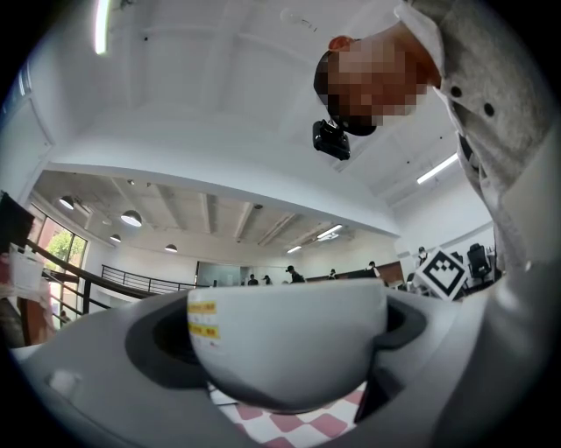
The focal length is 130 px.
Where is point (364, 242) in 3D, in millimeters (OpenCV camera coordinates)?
(3595, 830, 5232)

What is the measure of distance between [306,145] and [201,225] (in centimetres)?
556.9

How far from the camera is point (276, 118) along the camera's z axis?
2.15m

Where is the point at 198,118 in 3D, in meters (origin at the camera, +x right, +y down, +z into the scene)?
(-1.481, -1.879, 1.749)

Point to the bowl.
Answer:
[289,350]

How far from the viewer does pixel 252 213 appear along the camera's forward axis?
4.88m

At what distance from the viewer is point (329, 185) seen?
255.8cm

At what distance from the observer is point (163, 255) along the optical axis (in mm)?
4972

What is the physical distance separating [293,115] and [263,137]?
2.341 ft

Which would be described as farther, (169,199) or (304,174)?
(169,199)

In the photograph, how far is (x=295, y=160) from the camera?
7.806 ft

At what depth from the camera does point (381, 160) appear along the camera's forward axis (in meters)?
2.72

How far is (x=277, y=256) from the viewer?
7424 millimetres

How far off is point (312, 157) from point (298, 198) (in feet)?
4.43

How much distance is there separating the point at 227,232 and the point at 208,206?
2283 mm

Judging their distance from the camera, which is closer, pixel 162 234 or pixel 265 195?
pixel 265 195

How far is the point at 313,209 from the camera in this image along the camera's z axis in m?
2.08
